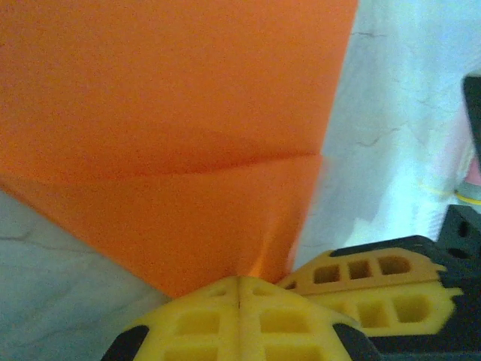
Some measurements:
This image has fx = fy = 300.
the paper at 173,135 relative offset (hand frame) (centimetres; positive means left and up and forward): [1.5, 5.3, -0.4]
